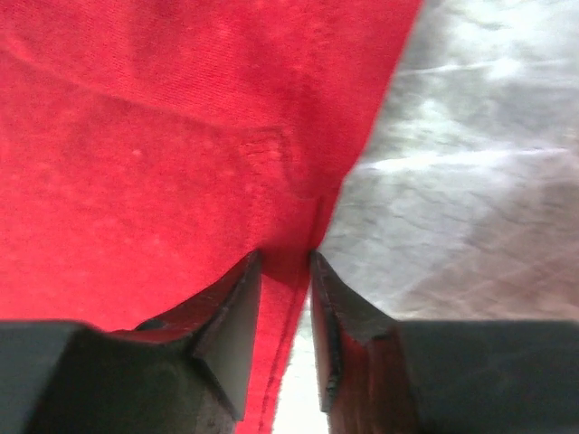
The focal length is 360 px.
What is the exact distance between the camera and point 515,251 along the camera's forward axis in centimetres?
13.6

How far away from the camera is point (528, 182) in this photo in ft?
0.398

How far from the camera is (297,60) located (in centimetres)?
10.4

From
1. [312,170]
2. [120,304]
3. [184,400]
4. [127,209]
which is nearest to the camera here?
[184,400]

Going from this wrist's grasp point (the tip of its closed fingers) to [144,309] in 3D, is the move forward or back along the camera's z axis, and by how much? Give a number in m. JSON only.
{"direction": "forward", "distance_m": 0.028}

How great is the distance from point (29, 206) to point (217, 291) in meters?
0.109

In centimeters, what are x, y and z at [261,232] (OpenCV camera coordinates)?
(-1.4, 0.7, 14.3)

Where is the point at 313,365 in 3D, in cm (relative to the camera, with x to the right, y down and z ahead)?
(0.9, 7.9, 18.6)

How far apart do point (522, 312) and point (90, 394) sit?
0.547 ft

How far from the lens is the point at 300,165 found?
0.124 meters

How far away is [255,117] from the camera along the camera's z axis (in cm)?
11.4

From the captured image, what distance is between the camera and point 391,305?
0.158 metres

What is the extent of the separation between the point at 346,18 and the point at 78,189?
12.0 cm

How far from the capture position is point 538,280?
142 mm

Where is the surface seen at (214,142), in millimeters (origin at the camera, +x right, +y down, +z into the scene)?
(-29, -26, 126)

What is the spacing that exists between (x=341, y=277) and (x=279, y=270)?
2.7 centimetres

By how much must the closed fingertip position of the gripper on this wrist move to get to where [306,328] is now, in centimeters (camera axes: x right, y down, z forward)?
(1.0, 3.6, 2.2)

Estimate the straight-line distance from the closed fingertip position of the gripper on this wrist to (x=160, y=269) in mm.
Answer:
58

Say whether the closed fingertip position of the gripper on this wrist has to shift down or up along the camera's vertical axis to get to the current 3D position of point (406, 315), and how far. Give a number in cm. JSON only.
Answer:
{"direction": "down", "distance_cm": 2.7}

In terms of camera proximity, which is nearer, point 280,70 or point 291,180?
point 280,70

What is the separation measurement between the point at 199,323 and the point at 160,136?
0.254ft

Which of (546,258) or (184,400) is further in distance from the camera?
(546,258)

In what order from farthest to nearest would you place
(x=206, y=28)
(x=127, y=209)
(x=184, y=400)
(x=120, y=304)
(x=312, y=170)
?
(x=120, y=304) → (x=127, y=209) → (x=312, y=170) → (x=206, y=28) → (x=184, y=400)

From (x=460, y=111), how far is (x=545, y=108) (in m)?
0.025

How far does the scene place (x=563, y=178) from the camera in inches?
4.70

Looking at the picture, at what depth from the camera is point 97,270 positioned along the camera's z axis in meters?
0.167

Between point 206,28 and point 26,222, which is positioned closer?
point 206,28
